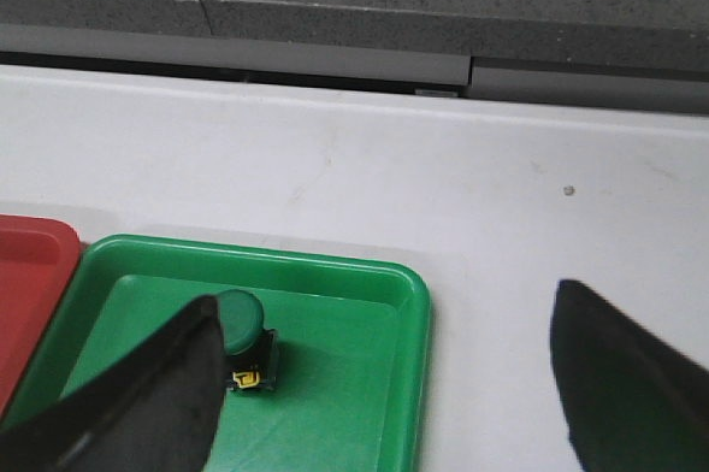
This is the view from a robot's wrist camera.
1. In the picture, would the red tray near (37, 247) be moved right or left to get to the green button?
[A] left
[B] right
B
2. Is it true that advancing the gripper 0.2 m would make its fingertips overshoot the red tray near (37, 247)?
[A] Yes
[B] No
B
